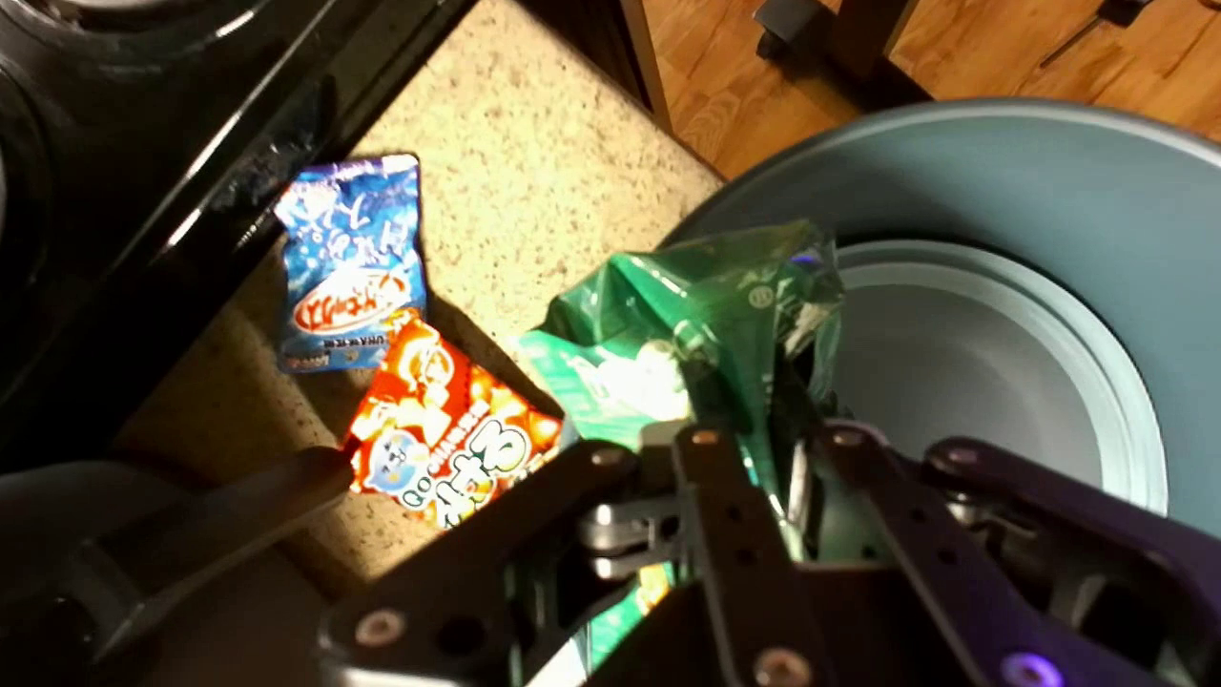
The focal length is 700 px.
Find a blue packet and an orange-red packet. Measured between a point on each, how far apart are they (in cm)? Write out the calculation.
Blue packet: pixel (349, 203), depth ≈ 38.9 cm
Orange-red packet: pixel (455, 437), depth ≈ 36.8 cm
Difference across the image ≈ 14.2 cm
Depth difference = 38.9 - 36.8 = 2.1 cm
Distance = √(difference across the image² + depth difference²) = √(14.2² + 2.1²) = 14.4 cm
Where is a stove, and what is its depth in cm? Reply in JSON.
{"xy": [175, 98], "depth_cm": 36.2}
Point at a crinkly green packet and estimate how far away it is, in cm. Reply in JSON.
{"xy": [689, 308], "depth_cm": 16.2}
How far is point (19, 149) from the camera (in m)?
0.372
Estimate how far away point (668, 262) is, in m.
0.169
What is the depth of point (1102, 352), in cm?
30.6
